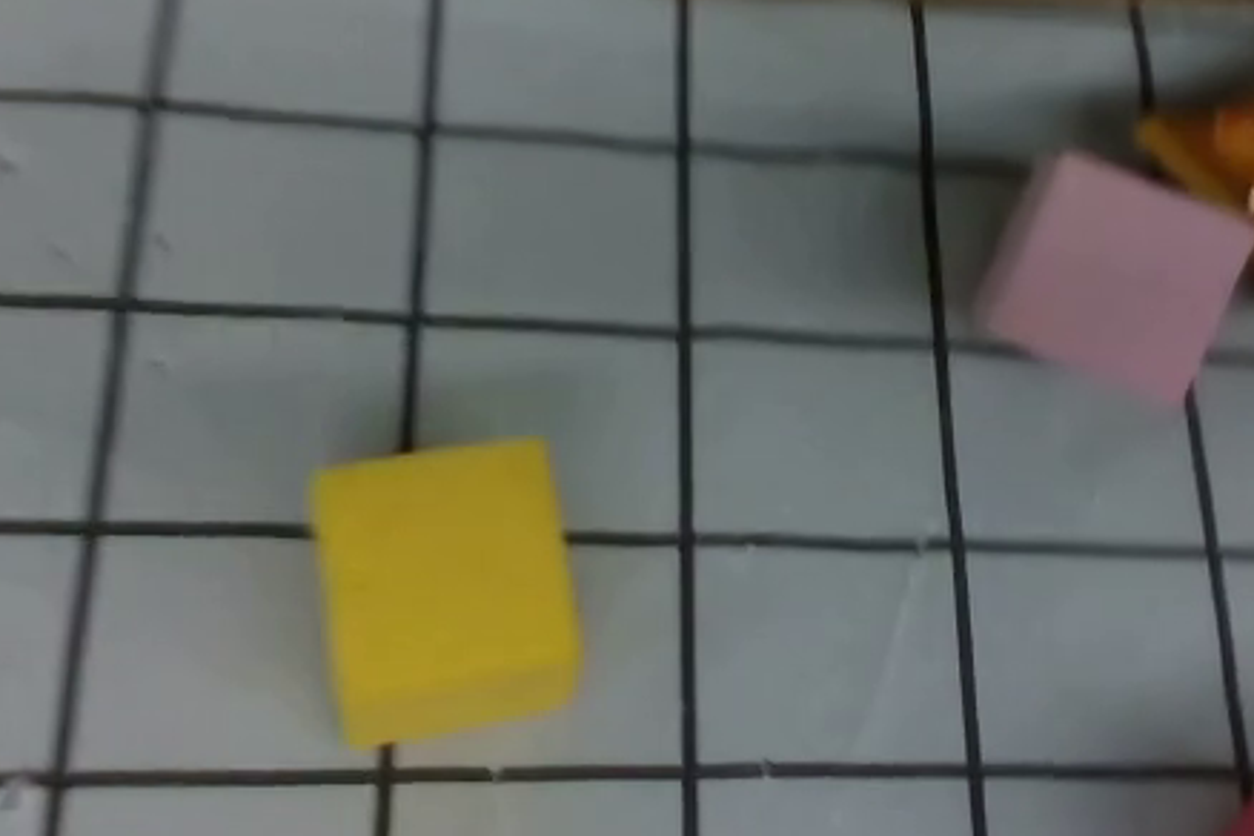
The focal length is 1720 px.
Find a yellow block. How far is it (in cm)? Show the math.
Position in the image: (445, 588)
Endpoints: (423, 450), (467, 727)
Size in pixels = sqrt((467 - 423)^2 + (727 - 450)^2) = 280 px
Real size ≈ 4.6 cm
Depth = focal length * real size / size in pixels = 1720 * 4.6 / 280 = 28.3 cm
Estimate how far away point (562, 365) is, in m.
0.320
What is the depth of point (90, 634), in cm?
28.4
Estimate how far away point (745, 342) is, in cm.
32.9
